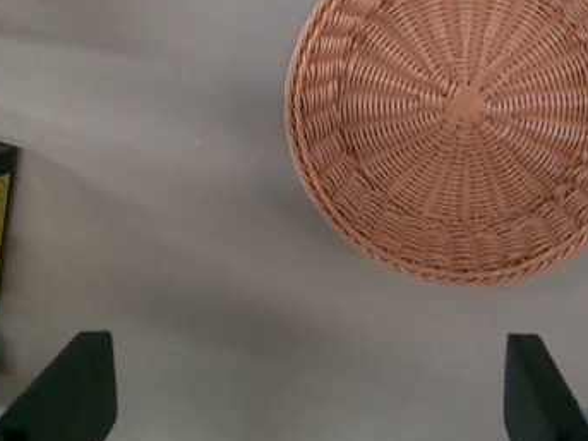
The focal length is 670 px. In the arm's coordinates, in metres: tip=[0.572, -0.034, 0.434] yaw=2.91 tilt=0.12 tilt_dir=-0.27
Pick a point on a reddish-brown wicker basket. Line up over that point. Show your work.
Reddish-brown wicker basket: at (472, 103)
Spot straight below the gripper: (404, 113)
Error right in the picture ≈ 0.058 m
Error up in the picture ≈ 0.008 m
Picture right, in the arm's axes = (cos(yaw), sin(yaw)) = (cos(2.91), sin(2.91)) = (-0.973, 0.230)
Picture up, in the arm's axes = (-sin(yaw), cos(yaw)) = (-0.230, -0.973)
Move = error right × picture right + error up × picture up = 0.058 × (-0.973, 0.230) + 0.008 × (-0.230, -0.973) = (-0.058, 0.006) m
Goal = tip + move = (0.572, -0.034) + (-0.058, 0.006) = (0.514, -0.028) m
Distance to move = √((-0.058)² + 0.006²) = 0.058 m
Lined up already (within 0.02 m)? 0.058 ≥ 0.02, so no
